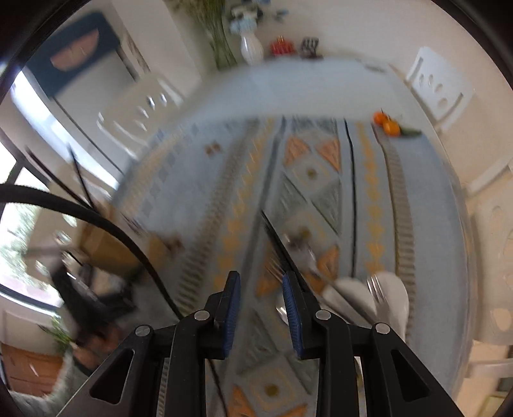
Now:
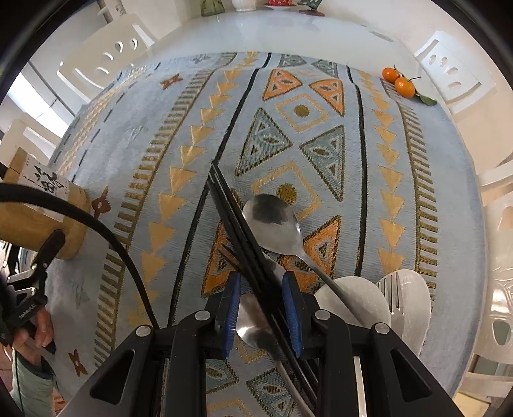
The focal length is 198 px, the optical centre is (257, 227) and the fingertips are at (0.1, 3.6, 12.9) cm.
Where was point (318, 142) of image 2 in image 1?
[323, 196]
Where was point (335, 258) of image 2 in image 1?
[337, 270]
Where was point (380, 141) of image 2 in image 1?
[367, 186]
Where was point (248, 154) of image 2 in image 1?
[278, 208]
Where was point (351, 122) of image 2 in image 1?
[346, 176]
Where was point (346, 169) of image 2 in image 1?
[342, 212]
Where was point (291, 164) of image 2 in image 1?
[306, 213]
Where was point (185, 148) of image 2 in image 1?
[236, 206]
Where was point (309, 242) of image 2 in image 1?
[319, 261]
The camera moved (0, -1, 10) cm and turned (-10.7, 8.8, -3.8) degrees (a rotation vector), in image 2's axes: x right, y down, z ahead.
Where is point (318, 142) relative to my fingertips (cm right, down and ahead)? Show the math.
In image 1: (323, 196)
Lens distortion: noticeable, but triangulation still works here
Without the rotation = (323, 196) rotated by (10.7, -8.8, 3.8) degrees = (296, 162)
Disparity in x = 296 - 318 = -22 px
Pixels from centre = 296 - 257 = 39 px
Depth = (focal length · move right - pixels from centre · move ahead) / disparity = (198 · 0 - 39 · 10) / (-22) = (0 - 390) / (-22) = -390 / (-22) = 17.7 cm
Right of the camera ≈ 6.0 cm
Down from the camera ≈ -8.5 cm
Offset = (right, down, depth) - fingertips = (6.0, -8.5, 17.7) - (0.1, 3.6, 12.9) = (5.9, -12.1, 4.8) cm
Between the fingers? no
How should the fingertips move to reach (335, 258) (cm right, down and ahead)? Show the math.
In image 1: (337, 270)
Lens distortion: too large to triangulate
Depth by eye ≈ 13.9 cm
Right of the camera ≈ 5.8 cm
Down from the camera ≈ 2.3 cm
Offset = (right, down, depth) - fingertips = (5.8, 2.3, 13.9) - (0.1, 3.6, 12.9) = (5.7, -1.3, 1.0) cm
Between the fingers? no
